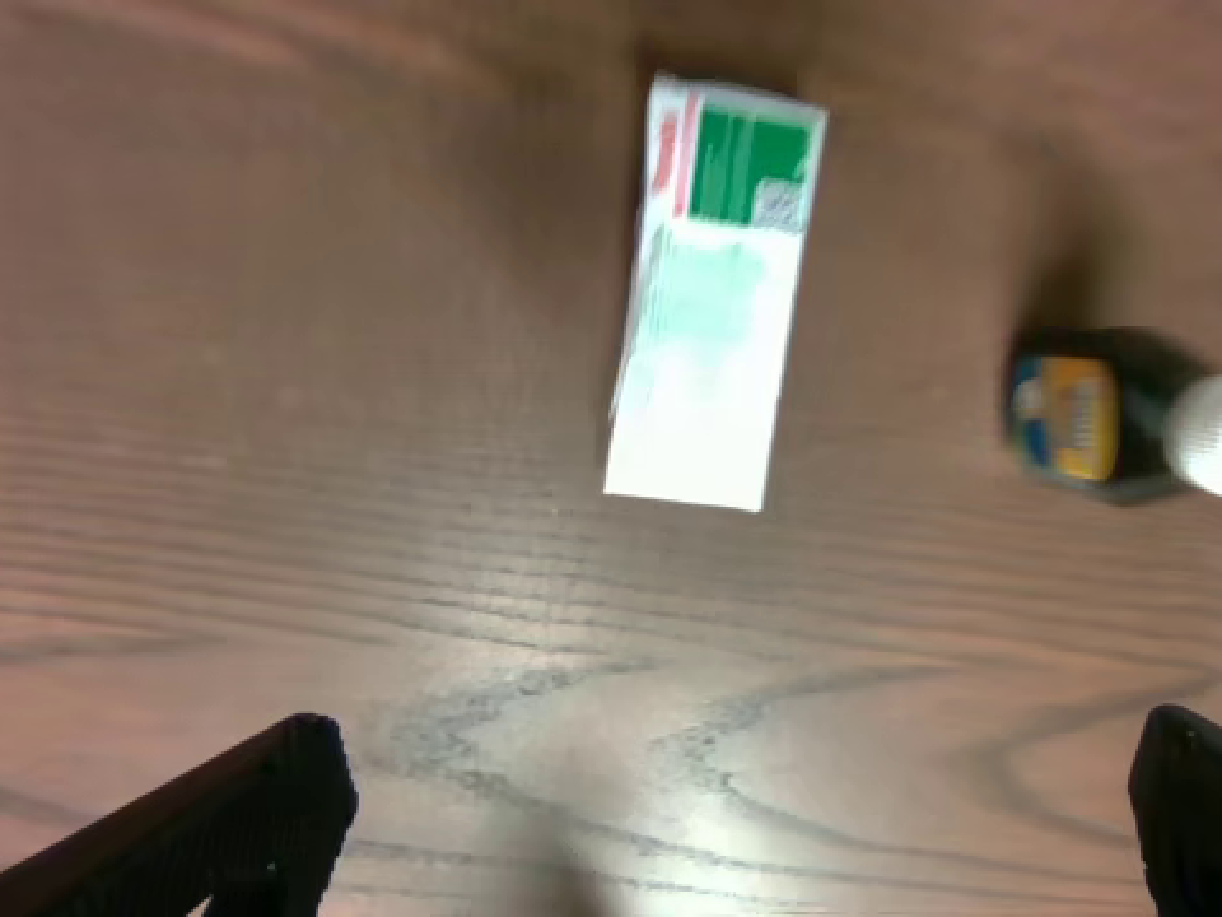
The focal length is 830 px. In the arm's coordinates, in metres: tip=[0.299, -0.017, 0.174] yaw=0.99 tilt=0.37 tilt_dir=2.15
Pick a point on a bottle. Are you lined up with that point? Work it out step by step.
Bottle: at (1131, 424)
Going straight down, the gripper lands at: (636, 497)
Gap right in the image ≈ 0.131 m
Gap up in the image ≈ 0.030 m
Image right, in the arm's axes = (cos(yaw), sin(yaw)) = (cos(0.99), sin(0.99)) = (0.549, 0.836)
Image up, in the arm's axes = (-sin(yaw), cos(yaw)) = (-0.836, 0.549)
Move = gap right × image right + gap up × image up = 0.131 × (0.549, 0.836) + 0.030 × (-0.836, 0.549) = (0.047, 0.126) m
New position = tip + move = (0.299, -0.017) + (0.047, 0.126) = (0.346, 0.109) m
Distance to move = √(0.047² + 0.126²) = 0.134 m
Lined up (within 0.02 m)? 0.134 ≥ 0.02, so no
